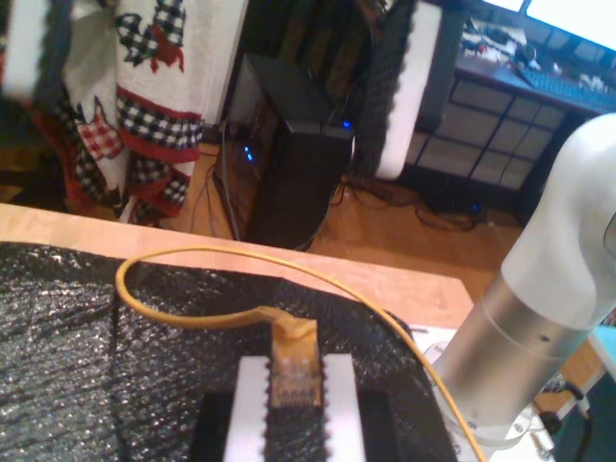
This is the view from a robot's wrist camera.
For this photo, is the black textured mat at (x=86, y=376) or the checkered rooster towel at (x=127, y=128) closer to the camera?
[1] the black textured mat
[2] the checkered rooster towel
[1] the black textured mat

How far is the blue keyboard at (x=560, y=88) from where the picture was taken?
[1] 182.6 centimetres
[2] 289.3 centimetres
[1] 182.6 centimetres

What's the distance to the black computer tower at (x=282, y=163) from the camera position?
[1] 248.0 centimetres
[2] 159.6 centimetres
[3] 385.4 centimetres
[2] 159.6 centimetres

